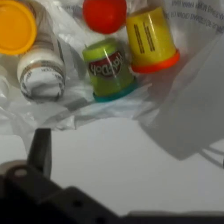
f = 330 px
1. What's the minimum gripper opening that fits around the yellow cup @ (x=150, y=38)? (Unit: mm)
42 millimeters
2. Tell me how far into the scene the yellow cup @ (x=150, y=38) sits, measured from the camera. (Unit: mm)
318 millimeters
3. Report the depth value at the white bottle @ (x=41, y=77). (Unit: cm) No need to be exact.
29 centimeters
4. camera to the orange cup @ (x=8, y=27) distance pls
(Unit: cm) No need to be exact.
30 centimeters
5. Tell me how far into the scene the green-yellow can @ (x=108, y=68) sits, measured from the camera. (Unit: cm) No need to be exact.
33 centimeters
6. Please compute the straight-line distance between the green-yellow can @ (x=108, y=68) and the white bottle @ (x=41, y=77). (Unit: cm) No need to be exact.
8 centimeters
